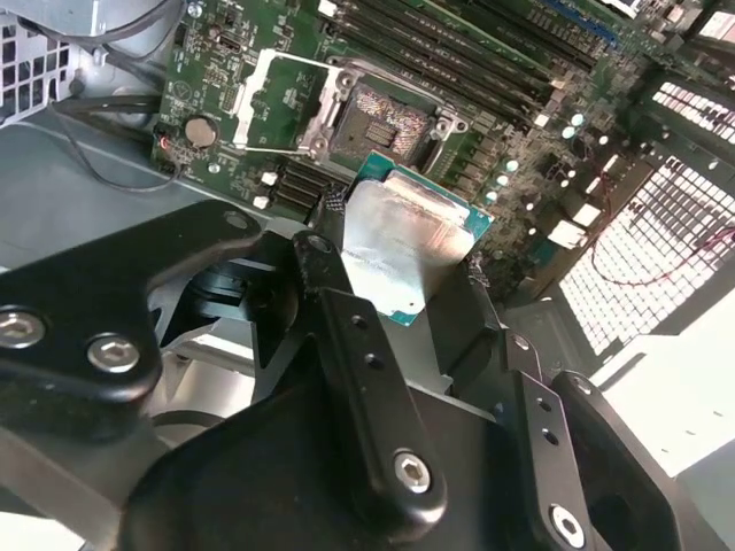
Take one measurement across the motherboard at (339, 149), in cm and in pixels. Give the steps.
Real size ≈ 32.4 cm
Endpoints: (154, 149), (620, 149)
Apparent size = 620 − 154 = 466 px
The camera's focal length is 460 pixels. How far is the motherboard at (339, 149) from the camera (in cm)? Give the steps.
Depth = focal length × real size ÷ apparent size = 460 × 32.4 ÷ 466 = 32.0 cm
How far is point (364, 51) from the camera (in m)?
0.282
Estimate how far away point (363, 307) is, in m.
0.089
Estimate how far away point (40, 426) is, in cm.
5.5
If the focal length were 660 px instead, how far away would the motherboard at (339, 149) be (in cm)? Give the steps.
Depth = focal length × real size ÷ apparent size = 660 × 32.4 ÷ 466 = 45.9 cm
